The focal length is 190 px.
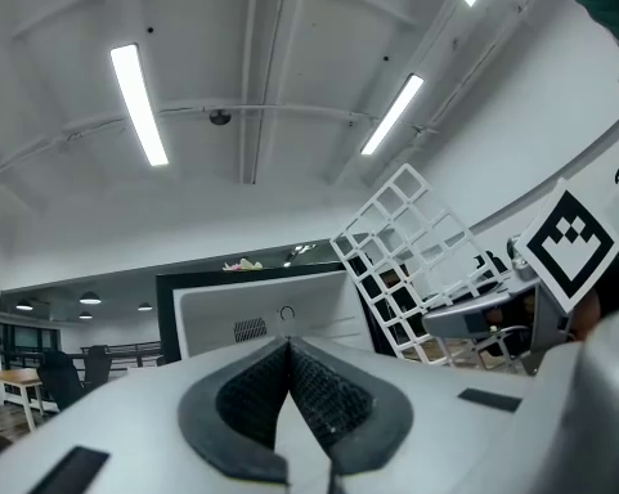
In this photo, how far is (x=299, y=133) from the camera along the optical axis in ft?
8.477

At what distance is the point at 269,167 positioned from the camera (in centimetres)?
303.0

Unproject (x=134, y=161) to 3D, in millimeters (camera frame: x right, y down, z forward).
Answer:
(-2421, -1226, 1940)

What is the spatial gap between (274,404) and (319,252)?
15.420 ft

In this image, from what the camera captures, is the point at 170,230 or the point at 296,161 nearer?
the point at 170,230

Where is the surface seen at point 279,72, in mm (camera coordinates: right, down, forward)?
(-246, -1778, 1556)

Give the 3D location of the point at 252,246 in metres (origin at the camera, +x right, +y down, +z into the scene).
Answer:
(-0.843, -0.009, 2.808)

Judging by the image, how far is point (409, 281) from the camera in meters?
0.216

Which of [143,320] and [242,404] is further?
[143,320]

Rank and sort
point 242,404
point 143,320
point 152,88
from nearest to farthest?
point 242,404 < point 152,88 < point 143,320

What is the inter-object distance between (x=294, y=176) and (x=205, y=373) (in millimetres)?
3630

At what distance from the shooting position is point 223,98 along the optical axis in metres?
1.773

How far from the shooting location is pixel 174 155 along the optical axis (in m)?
2.175

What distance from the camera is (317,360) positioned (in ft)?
0.269

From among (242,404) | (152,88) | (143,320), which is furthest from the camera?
(143,320)

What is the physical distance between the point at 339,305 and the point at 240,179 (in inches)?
121.06

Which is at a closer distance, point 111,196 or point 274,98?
point 274,98

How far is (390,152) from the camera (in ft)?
10.783

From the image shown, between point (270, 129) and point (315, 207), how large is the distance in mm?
1564

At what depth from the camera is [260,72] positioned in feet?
5.097

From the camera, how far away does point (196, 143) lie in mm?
2173

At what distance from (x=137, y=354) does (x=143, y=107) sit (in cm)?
289.2

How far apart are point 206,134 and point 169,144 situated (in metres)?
0.538
